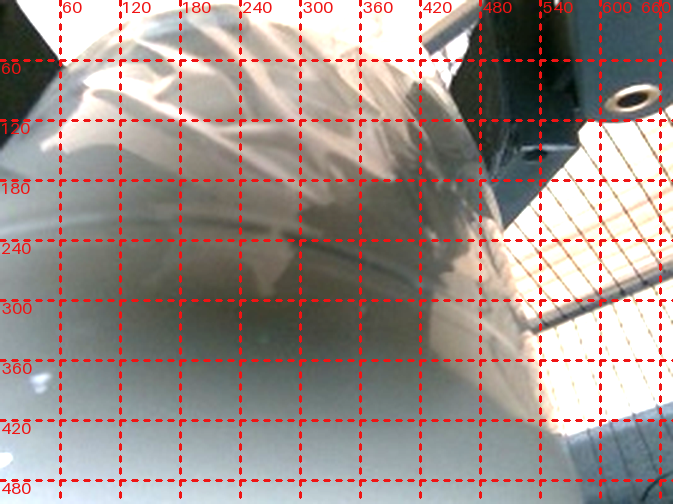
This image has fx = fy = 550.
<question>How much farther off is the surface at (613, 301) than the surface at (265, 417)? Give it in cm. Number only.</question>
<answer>30.5</answer>
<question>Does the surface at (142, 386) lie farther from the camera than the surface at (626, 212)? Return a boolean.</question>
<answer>false</answer>
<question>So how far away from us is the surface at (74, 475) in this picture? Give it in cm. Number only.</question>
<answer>3.7</answer>
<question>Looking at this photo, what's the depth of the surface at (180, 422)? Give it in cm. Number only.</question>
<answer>3.8</answer>
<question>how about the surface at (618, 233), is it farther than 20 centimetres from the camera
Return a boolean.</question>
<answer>true</answer>
